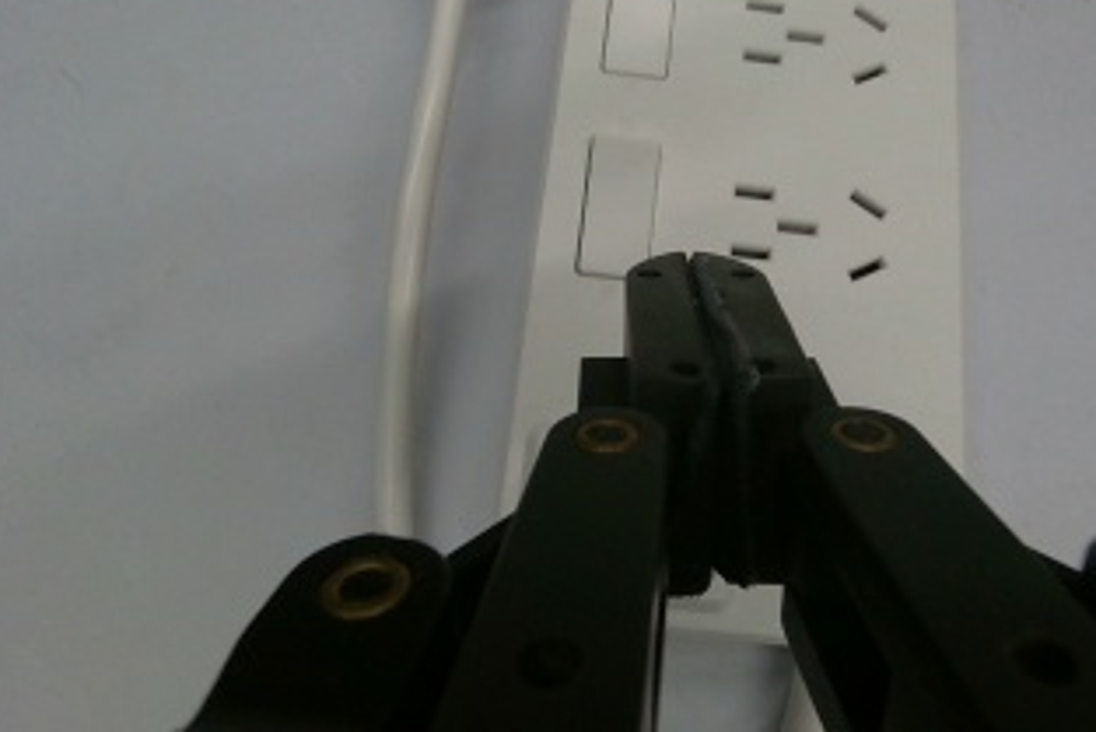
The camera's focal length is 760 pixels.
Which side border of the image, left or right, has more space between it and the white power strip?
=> left
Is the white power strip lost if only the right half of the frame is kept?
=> no
